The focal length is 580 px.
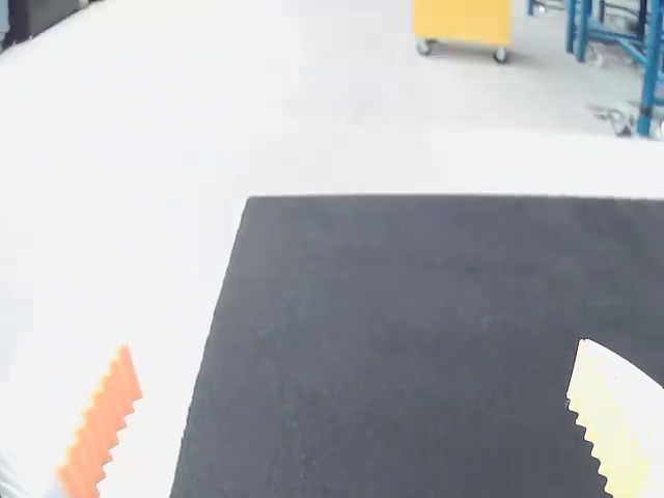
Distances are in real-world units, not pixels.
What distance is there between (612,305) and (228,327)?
1.404ft

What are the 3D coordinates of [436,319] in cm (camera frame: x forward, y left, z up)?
(59.2, -8.2, -6.2)

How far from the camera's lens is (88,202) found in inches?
32.08

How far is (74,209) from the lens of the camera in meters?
0.803

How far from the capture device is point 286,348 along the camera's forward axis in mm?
566

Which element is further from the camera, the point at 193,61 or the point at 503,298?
the point at 193,61

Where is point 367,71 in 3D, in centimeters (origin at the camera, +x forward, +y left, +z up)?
(315.7, -5.7, 108.6)

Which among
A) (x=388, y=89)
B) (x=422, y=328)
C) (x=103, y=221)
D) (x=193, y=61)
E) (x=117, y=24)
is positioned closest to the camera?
(x=422, y=328)

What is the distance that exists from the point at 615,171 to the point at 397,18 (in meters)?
3.700

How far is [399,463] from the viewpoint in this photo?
45.7 cm

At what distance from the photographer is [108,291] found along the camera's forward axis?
646 millimetres

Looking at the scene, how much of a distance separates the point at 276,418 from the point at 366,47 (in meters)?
3.388

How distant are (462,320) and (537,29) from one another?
4195 millimetres

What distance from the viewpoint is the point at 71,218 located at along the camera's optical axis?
78.0 cm

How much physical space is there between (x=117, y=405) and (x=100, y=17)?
20.241 ft

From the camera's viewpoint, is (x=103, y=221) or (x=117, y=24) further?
(x=117, y=24)

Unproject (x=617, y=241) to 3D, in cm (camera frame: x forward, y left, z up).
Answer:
(69.0, -34.5, 2.4)

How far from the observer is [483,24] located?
126.97 inches

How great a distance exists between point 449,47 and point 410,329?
3.387m

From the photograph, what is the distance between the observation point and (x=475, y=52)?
137.47 inches

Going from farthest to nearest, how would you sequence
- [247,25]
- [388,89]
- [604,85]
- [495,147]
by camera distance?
[247,25], [604,85], [388,89], [495,147]

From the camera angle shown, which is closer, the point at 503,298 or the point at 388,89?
the point at 503,298

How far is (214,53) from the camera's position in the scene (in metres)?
3.534
